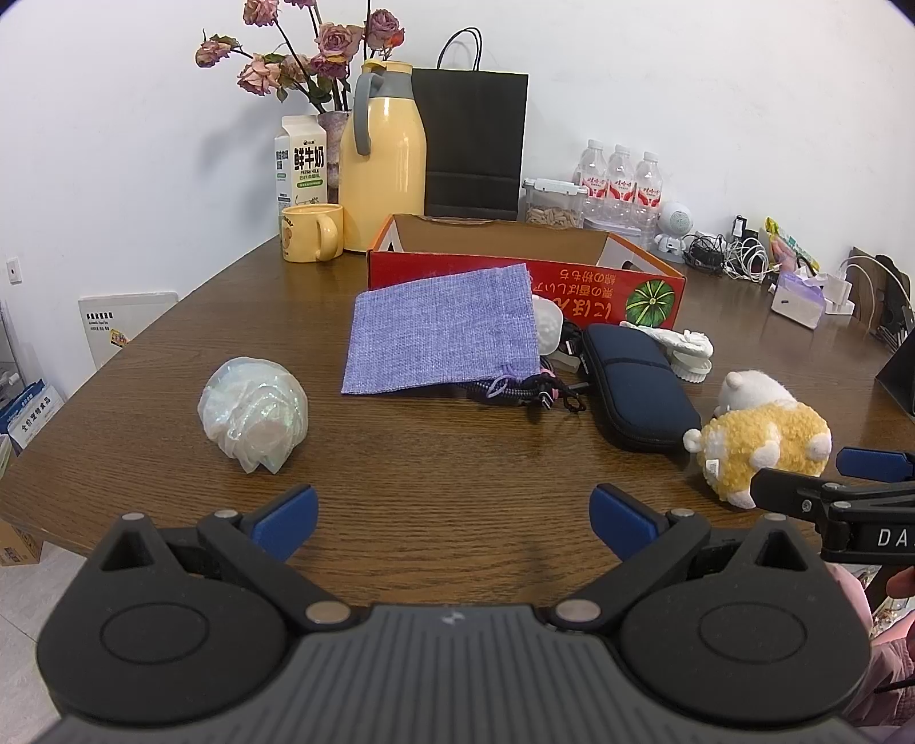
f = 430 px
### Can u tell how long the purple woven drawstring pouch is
approx. 0.141 meters

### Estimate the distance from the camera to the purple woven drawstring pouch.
approx. 0.307 meters

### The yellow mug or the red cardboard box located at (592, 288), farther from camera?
the yellow mug

